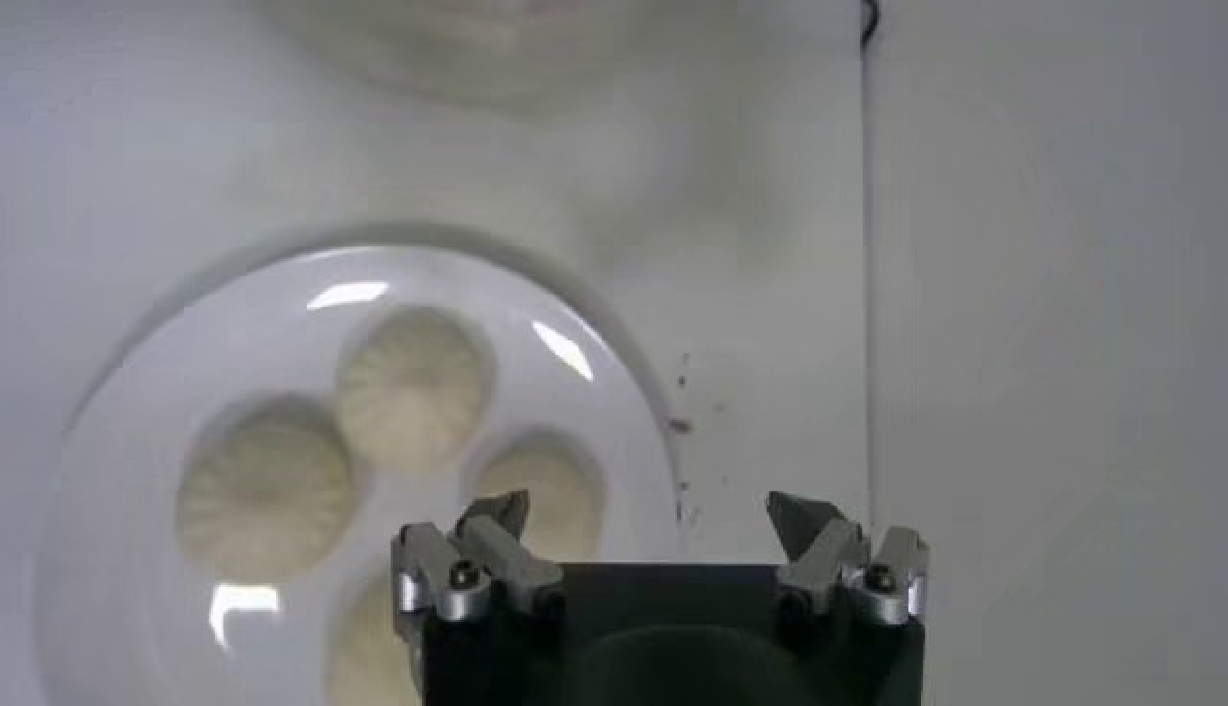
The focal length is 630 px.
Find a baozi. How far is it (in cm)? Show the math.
Location: (413, 386)
Edge pixels: (362, 457), (464, 330)
Size in the image = √((464 − 362)² + (457 − 330)²) = 163 px
Actual size ≈ 8.8 cm
Distance = focal length × actual size ÷ size in the image = 630 × 8.8 ÷ 163 = 34.0 cm
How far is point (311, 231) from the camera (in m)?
0.34
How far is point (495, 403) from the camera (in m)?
0.36
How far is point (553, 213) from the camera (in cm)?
38.1
